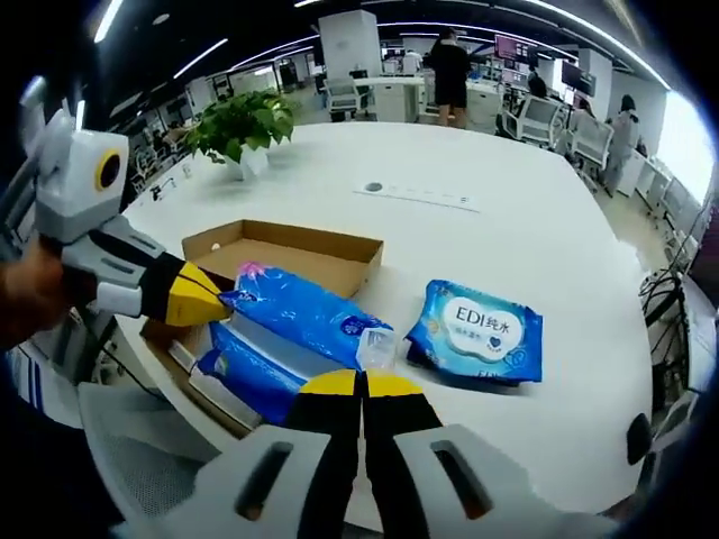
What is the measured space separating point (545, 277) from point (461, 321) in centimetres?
21.2

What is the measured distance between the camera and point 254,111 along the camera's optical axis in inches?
20.76

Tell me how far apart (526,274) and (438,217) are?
0.20 metres

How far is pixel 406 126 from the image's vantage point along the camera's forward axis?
2.864ft

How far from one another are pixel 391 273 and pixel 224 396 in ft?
0.97

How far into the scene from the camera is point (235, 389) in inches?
4.66

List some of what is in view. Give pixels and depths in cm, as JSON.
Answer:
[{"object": "white office table", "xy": [529, 213], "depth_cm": 43.0}]

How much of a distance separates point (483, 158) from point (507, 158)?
0.334 feet

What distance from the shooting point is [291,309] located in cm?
13.9

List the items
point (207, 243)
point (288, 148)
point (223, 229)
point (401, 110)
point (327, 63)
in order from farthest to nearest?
1. point (327, 63)
2. point (401, 110)
3. point (288, 148)
4. point (223, 229)
5. point (207, 243)

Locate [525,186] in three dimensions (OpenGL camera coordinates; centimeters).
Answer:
(44.7, 21.3, -50.3)

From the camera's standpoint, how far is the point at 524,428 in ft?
0.61

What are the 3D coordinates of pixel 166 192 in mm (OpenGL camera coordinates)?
(-995, 375, -871)

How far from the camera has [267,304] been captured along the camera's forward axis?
0.14 meters

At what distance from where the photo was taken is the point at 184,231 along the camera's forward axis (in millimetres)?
562

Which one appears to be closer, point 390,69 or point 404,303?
point 404,303

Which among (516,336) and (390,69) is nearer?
(516,336)

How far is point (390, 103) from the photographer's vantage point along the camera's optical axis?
8.328ft
